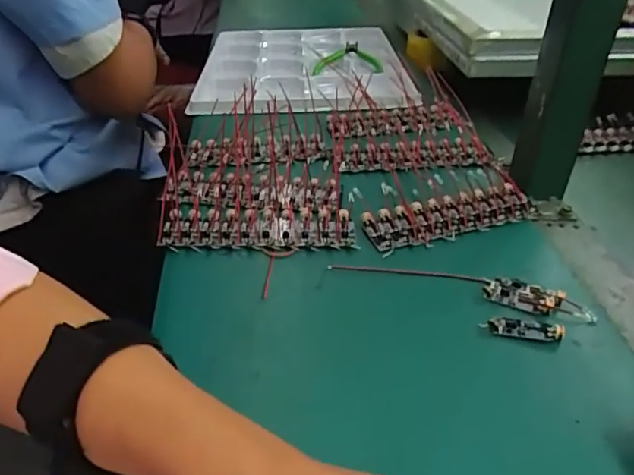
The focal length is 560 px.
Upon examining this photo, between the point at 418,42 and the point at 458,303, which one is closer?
the point at 458,303

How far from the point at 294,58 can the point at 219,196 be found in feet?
1.382

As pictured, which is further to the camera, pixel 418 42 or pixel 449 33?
pixel 418 42

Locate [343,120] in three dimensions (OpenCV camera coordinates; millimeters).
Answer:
(31, -136, 644)

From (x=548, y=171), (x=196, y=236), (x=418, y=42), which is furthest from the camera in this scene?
(x=418, y=42)

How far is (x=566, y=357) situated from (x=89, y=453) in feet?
0.928

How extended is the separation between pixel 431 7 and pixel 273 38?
0.900ft

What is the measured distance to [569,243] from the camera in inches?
18.40

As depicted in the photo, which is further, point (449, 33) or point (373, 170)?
point (449, 33)

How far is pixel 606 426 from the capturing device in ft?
1.021

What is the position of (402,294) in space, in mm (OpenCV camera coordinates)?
(61, 40, 398)

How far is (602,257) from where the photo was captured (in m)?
0.449

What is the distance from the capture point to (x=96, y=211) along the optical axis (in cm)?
74.0

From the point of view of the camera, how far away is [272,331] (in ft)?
1.236

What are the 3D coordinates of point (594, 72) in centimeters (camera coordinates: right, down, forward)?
(22.7, -13.5, 45.8)

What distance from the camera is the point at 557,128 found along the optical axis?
48.5cm

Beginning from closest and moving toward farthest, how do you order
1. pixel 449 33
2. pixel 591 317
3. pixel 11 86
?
1. pixel 591 317
2. pixel 11 86
3. pixel 449 33

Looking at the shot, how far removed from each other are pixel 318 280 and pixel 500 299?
0.427ft

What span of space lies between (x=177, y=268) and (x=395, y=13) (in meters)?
0.802

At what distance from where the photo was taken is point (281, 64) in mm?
827

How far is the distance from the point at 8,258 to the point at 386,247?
0.273 metres

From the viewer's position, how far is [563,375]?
0.342 meters

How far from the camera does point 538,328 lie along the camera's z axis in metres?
0.368
